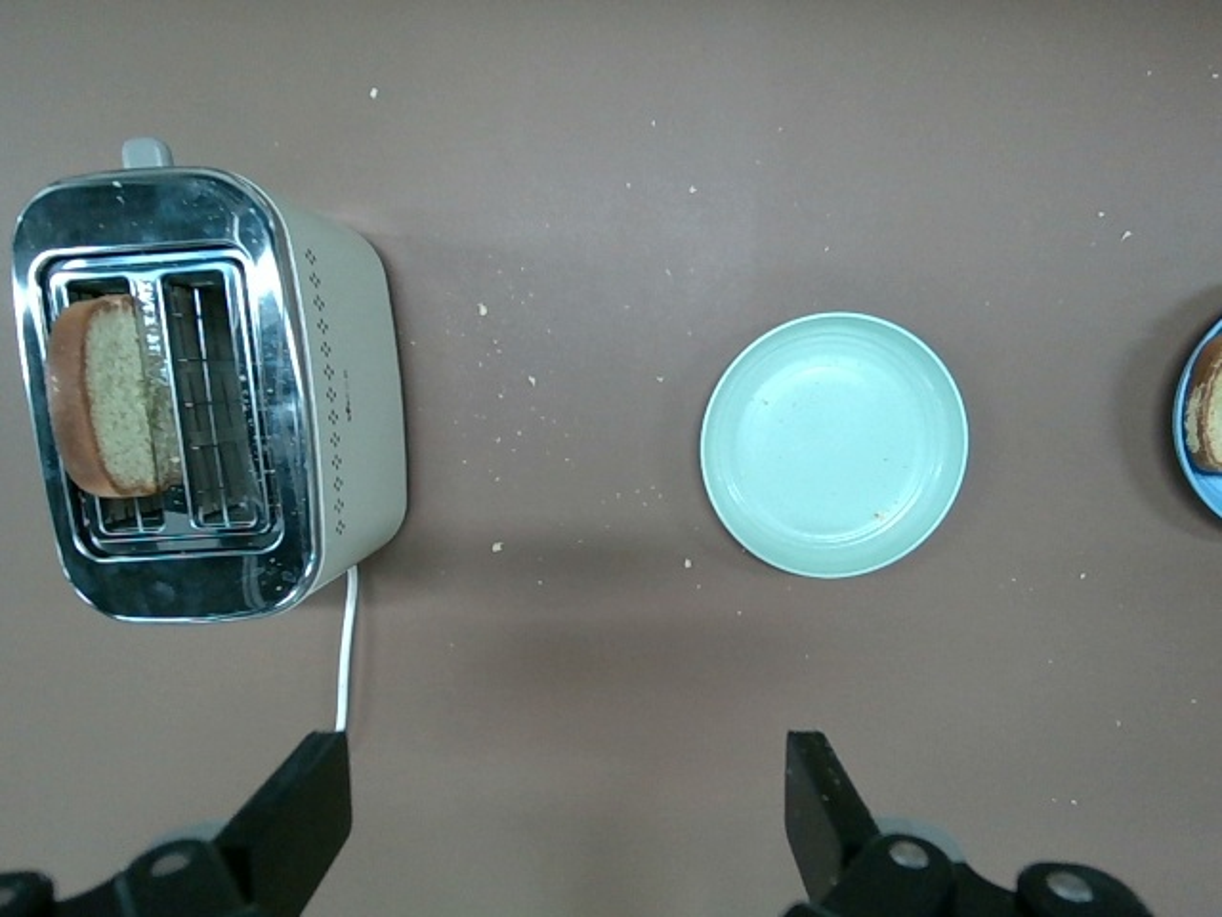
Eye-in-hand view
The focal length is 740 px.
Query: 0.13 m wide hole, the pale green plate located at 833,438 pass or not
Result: No.
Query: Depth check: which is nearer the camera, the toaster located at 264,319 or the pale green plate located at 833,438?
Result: The toaster.
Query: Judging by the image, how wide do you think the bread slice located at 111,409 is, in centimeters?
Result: 5.7 cm.
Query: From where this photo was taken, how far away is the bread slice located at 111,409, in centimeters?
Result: 36.6 cm.
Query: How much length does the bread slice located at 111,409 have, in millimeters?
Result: 99 mm.
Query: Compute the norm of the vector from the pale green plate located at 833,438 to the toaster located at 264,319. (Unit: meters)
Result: 0.397 m.
